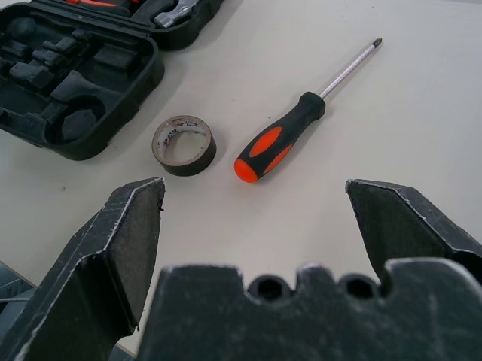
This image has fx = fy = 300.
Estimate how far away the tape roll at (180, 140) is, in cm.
26.5
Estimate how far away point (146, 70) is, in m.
0.274
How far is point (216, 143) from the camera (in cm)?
26.2
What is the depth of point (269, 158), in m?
0.218
